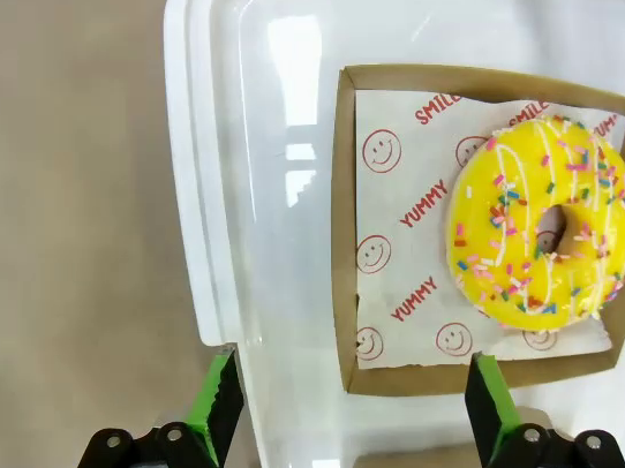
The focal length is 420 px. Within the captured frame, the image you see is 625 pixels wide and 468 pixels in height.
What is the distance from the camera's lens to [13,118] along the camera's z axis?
0.183 m

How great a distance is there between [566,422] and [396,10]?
249 millimetres

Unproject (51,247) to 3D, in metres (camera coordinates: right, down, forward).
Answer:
(-0.144, 0.006, 0.199)

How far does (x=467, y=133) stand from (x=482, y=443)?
12.5cm

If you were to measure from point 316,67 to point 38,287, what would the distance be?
19.3cm

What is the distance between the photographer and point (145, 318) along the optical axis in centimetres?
20.5

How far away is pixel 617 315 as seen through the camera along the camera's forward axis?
16.3 cm

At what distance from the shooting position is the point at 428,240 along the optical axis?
0.604 feet

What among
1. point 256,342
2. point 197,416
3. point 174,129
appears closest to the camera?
point 197,416

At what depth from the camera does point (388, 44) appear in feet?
0.536

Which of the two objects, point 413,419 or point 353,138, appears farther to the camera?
point 413,419

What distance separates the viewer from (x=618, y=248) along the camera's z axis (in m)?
0.145

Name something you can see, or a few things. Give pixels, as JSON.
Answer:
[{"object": "yellow sprinkled donut", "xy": [544, 239]}]

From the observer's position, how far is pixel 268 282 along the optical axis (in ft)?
0.626

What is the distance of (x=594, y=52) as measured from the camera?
0.519 ft

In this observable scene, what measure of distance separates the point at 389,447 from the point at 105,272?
182 millimetres

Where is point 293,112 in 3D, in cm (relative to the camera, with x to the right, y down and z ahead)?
(-0.8, -5.2, 17.2)

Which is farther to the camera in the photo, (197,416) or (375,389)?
(375,389)
